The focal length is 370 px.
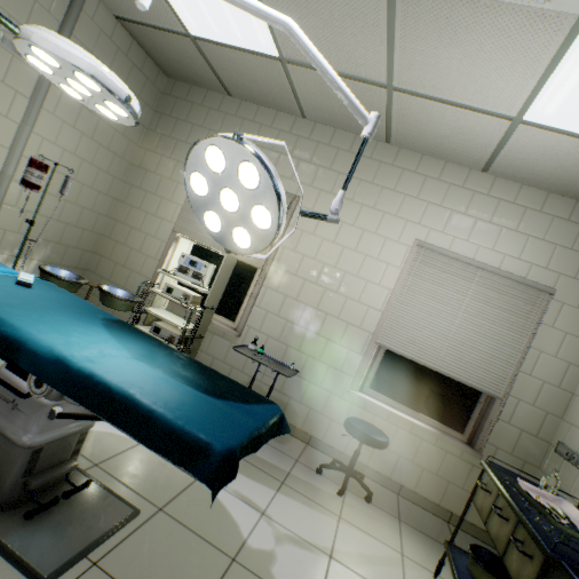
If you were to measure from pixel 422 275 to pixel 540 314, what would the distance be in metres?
1.12

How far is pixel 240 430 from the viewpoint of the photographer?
142cm

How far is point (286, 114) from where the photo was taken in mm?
4313

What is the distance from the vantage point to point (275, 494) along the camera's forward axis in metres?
2.72

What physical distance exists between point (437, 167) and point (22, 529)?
422cm

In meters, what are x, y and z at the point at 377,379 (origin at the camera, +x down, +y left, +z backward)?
(0.96, -0.94, -3.90)

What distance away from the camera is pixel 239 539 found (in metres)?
2.13

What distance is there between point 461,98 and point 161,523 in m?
3.48

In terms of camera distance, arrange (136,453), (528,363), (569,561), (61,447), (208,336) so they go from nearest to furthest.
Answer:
(569,561) → (61,447) → (136,453) → (528,363) → (208,336)

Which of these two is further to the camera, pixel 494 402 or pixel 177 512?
pixel 494 402

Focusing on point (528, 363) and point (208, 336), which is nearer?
point (528, 363)

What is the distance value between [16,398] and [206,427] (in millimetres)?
1014

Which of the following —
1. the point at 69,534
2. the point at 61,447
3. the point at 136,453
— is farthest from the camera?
the point at 136,453

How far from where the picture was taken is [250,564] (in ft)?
6.50

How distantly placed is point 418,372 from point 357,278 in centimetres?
116

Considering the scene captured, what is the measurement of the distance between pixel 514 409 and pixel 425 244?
70.1 inches

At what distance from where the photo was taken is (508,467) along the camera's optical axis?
3415 mm

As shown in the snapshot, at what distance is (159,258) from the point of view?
4.56m

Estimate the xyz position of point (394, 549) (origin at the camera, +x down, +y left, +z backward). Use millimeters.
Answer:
(1925, -774, -2679)

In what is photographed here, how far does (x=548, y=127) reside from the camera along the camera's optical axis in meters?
2.71

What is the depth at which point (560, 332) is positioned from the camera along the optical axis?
11.2 ft

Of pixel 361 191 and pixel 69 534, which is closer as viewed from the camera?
pixel 69 534

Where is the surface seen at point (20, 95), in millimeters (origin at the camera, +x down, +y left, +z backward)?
(-1750, 2436, -3334)
